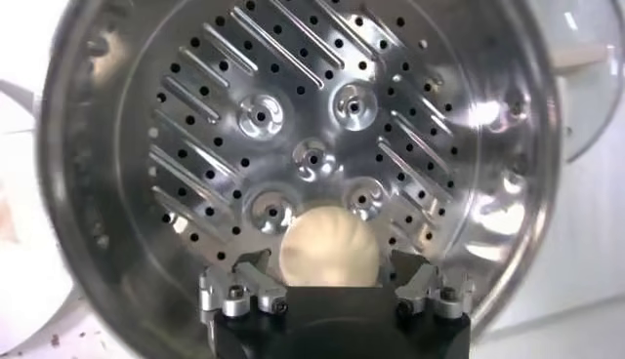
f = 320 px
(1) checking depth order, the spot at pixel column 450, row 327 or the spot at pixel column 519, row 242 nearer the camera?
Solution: spot at pixel column 450, row 327
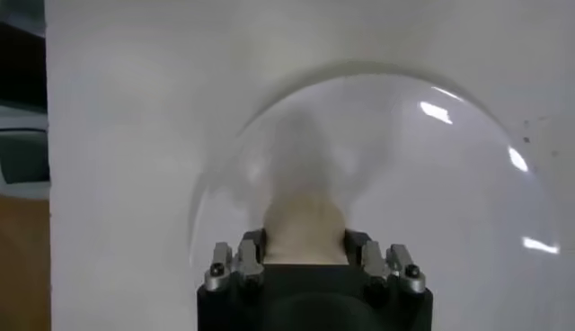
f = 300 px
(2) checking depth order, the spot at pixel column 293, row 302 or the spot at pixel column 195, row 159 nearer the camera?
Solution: spot at pixel column 293, row 302
